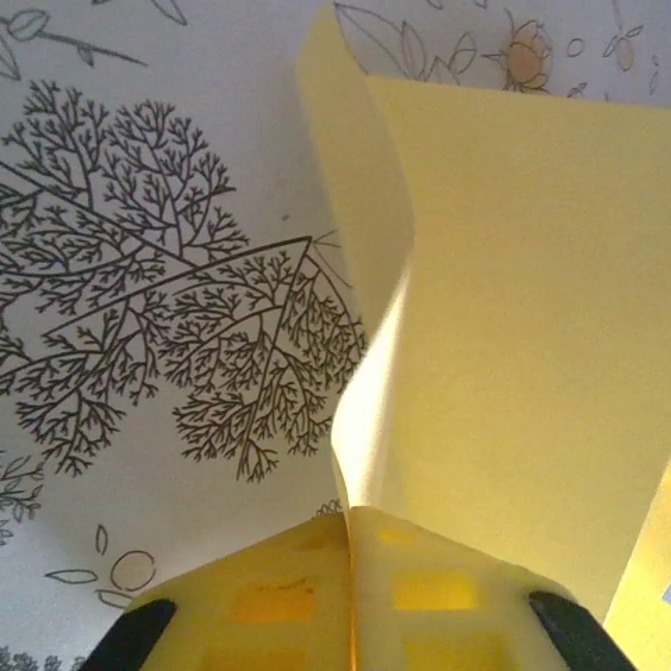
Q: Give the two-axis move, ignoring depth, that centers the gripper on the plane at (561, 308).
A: right: 4.8 cm; up: 2.3 cm
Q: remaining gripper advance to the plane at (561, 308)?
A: about 4.6 cm
